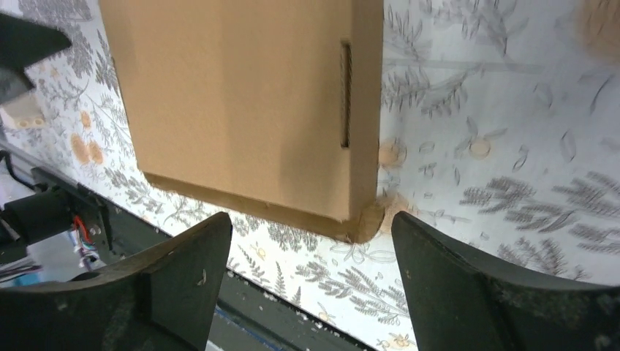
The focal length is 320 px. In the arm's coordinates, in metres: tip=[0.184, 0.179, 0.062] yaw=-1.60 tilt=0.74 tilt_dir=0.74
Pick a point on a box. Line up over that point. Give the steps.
Box: pixel (248, 74)
Spot straight below the gripper: (339, 197)
Offset right in the image ≈ -0.057 m
Offset up in the image ≈ 0.061 m
Image right, in the arm's axes = (cos(yaw), sin(yaw)) = (cos(-1.60), sin(-1.60)) = (-0.029, -1.000)
Image up, in the arm's axes = (-sin(yaw), cos(yaw)) = (1.000, -0.029)
Move = offset right · image right + offset up · image up = -0.057 · (-0.029, -1.000) + 0.061 · (1.000, -0.029) = (0.063, 0.055) m
Target = tip + move = (0.184, 0.179) + (0.063, 0.055) = (0.247, 0.234) m
Length of the move = √(0.063² + 0.055²) = 0.084 m
Lined up to begin with (within 0.02 m)? 0.084 ≥ 0.02, so no
